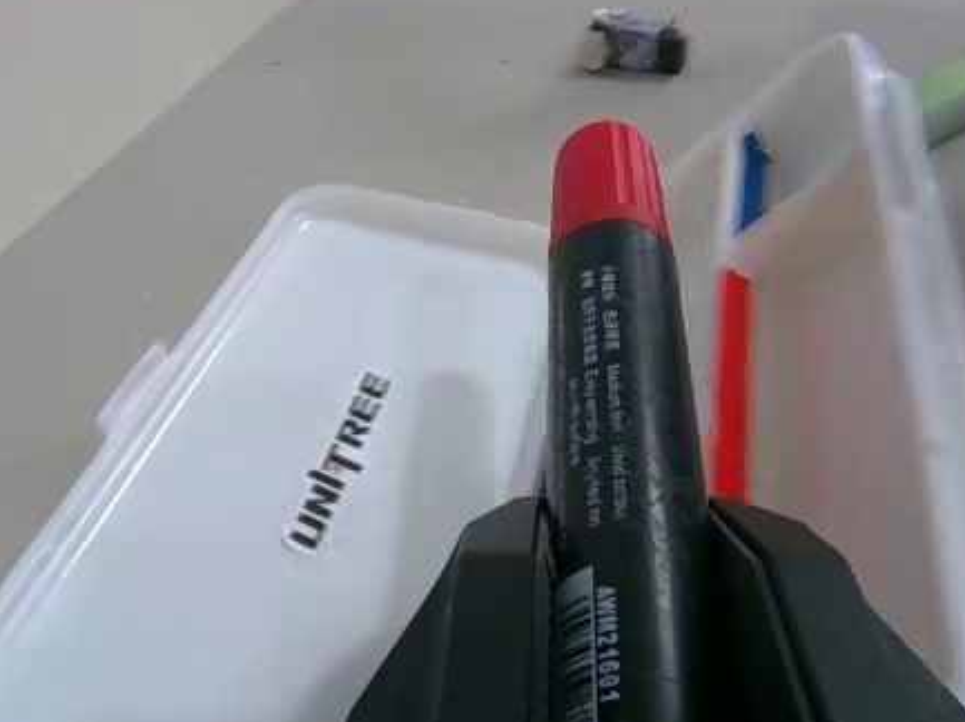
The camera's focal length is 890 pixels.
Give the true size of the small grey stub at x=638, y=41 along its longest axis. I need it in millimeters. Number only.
41
